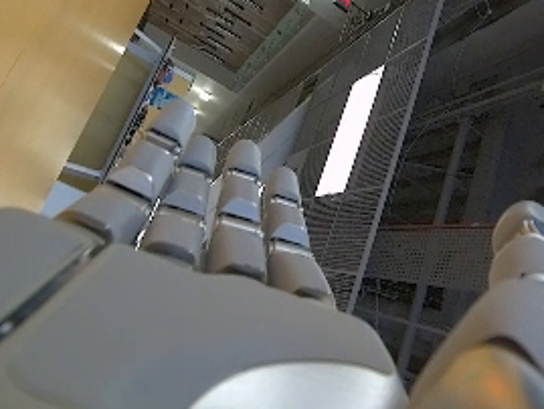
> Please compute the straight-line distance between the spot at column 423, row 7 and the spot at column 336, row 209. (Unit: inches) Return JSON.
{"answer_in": 69.3}
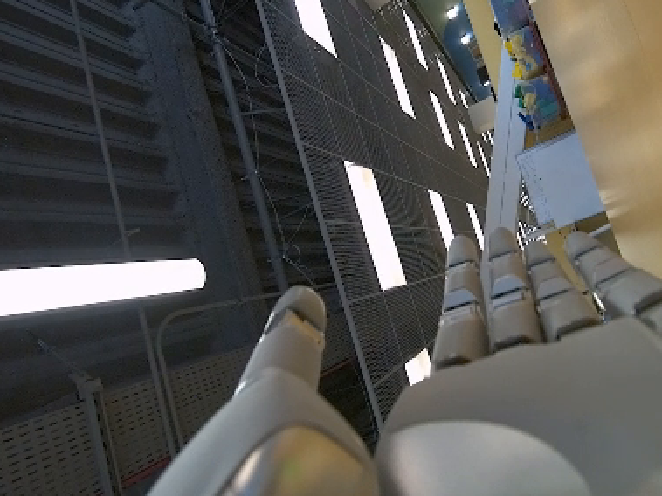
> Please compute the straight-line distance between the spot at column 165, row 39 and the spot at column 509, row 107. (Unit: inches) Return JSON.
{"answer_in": 150.5}
